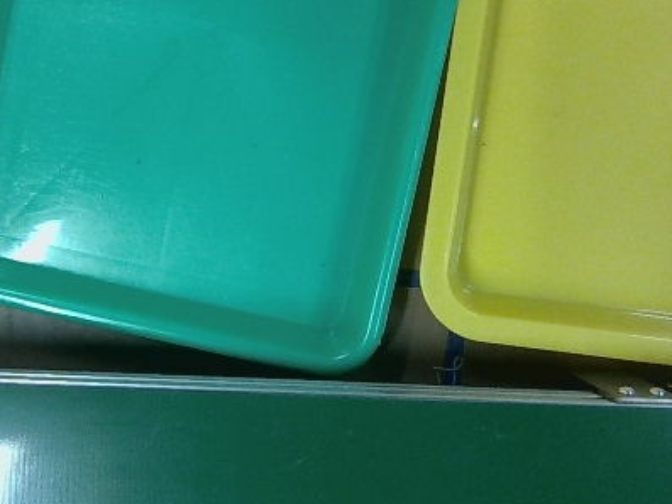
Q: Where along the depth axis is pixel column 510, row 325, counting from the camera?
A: 413mm
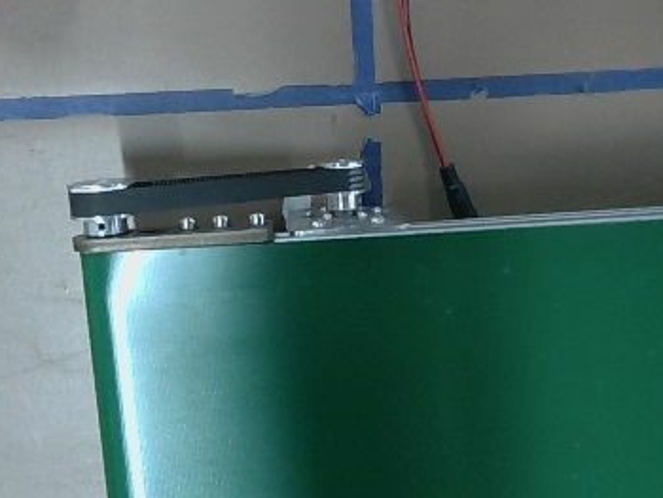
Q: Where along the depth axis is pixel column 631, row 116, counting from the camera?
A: 423mm
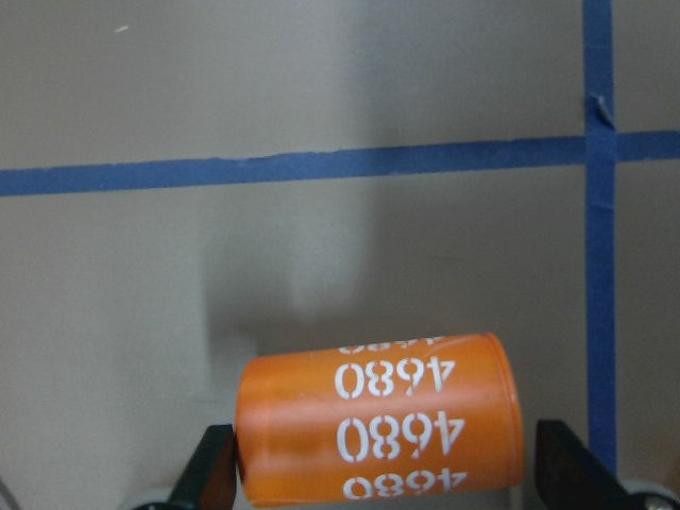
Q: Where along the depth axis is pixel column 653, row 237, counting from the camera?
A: 171mm
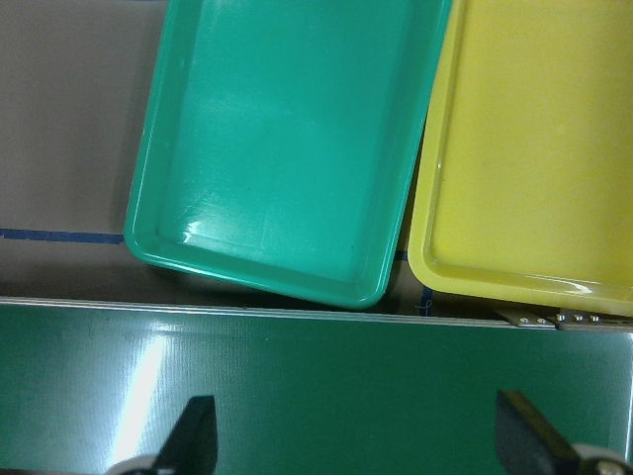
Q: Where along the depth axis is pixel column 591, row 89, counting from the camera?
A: 432mm
